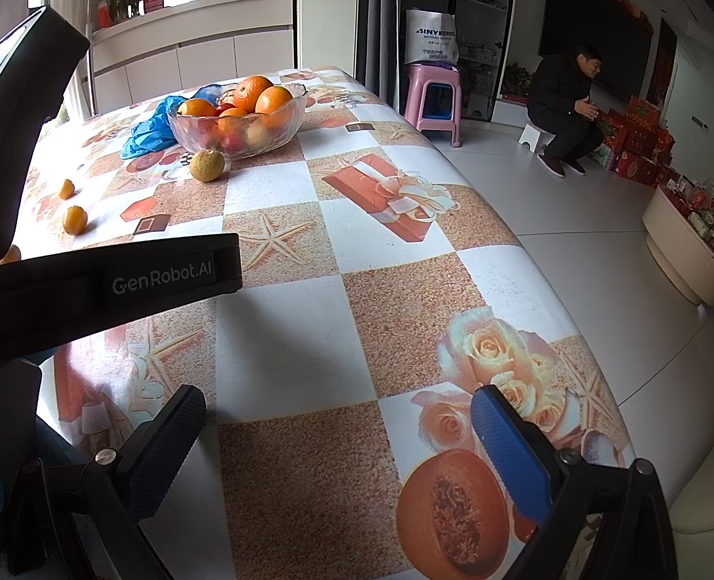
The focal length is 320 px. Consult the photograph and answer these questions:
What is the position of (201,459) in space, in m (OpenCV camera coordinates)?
(-0.058, 0.064, 0.097)

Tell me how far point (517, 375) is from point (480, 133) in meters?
2.21

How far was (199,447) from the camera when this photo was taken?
100mm

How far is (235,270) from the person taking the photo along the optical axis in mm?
104

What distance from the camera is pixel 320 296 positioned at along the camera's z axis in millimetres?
152

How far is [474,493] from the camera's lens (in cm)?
9.4

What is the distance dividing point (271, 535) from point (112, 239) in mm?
208

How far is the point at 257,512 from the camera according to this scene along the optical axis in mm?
86

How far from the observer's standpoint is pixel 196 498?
0.09 meters

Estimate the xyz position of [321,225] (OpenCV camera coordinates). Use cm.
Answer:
(-2.1, -3.8, 18.7)

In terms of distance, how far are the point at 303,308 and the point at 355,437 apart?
65 mm

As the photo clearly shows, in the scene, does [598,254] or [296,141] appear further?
[598,254]

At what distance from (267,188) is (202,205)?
0.160 ft

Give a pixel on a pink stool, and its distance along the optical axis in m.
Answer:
(435, 97), 1.471 m

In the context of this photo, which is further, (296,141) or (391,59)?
(391,59)

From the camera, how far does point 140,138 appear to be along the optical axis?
257mm

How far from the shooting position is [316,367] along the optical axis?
0.418 ft

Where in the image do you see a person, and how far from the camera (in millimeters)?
[569,108], 1259 millimeters

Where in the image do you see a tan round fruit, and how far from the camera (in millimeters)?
(206, 165), 208 millimeters

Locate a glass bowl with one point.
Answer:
[289, 128]

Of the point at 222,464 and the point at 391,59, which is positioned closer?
the point at 222,464
